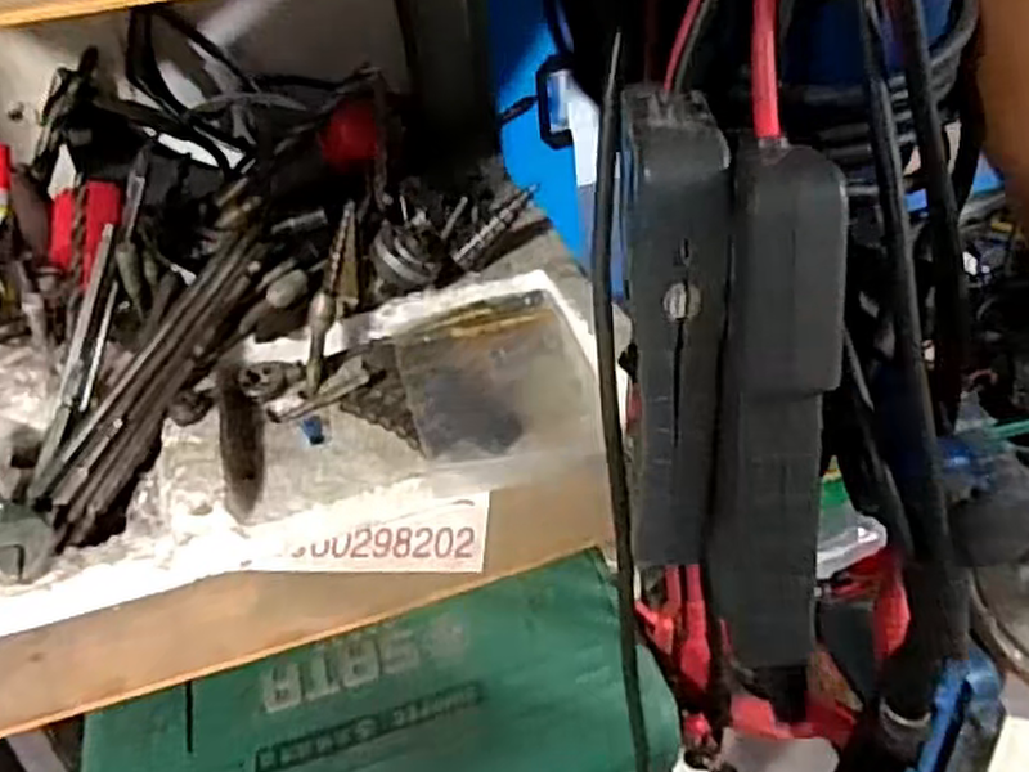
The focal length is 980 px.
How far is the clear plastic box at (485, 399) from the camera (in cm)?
38.1
